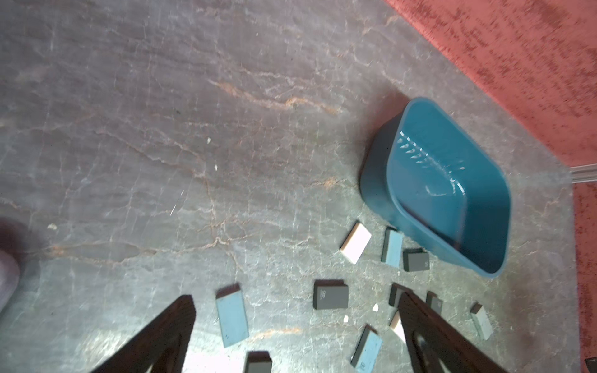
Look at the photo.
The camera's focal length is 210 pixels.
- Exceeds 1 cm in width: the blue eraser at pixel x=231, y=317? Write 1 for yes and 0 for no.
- 1
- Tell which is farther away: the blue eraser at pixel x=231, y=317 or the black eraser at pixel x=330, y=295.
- The black eraser.
